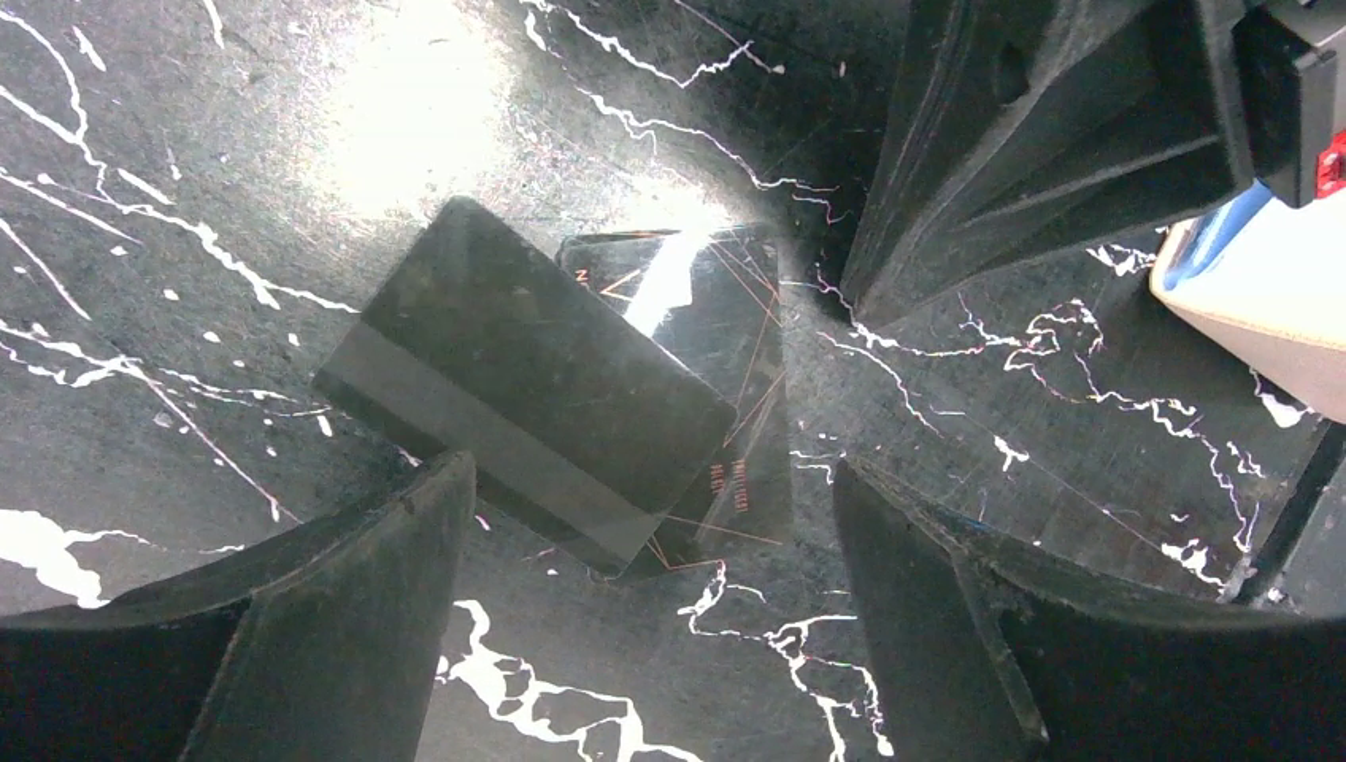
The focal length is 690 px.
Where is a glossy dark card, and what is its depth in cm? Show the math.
Location: (488, 364)
Edges: (382, 285), (671, 509)
Size in the image = sqrt((671 - 382)**2 + (509 - 285)**2) = 366 px
Physical size ~ 8.7 cm
Depth = focal length * physical size / size in the image = 690 * 8.7 / 366 = 16.4 cm
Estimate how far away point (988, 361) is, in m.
0.203
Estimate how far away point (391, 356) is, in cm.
14.9
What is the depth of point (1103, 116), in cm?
12.7
